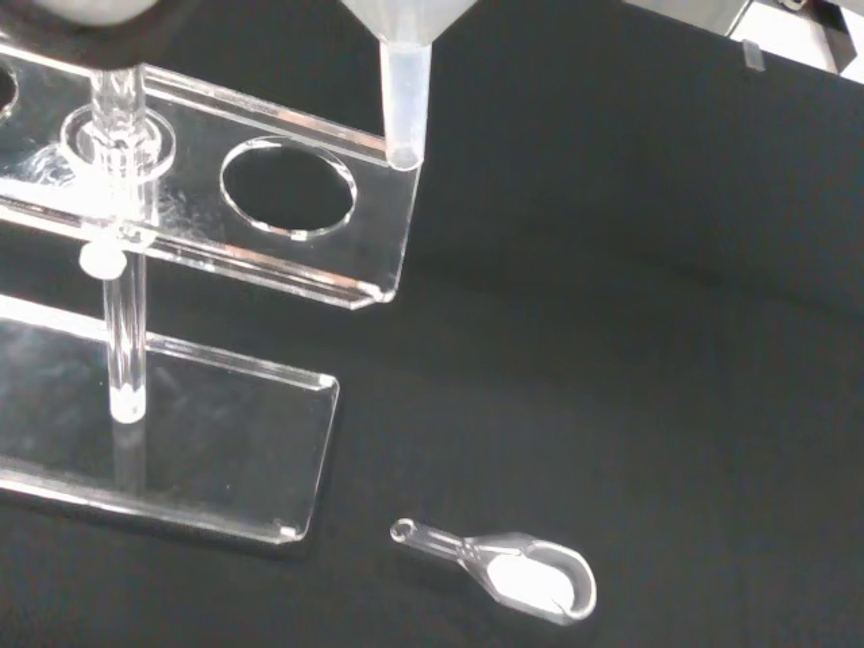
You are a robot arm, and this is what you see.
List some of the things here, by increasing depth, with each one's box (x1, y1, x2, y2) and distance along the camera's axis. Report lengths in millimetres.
- clear acrylic rack: [0, 43, 420, 545]; 408 mm
- white powder: [487, 555, 575, 613]; 418 mm
- clear glass scoop: [390, 518, 597, 625]; 421 mm

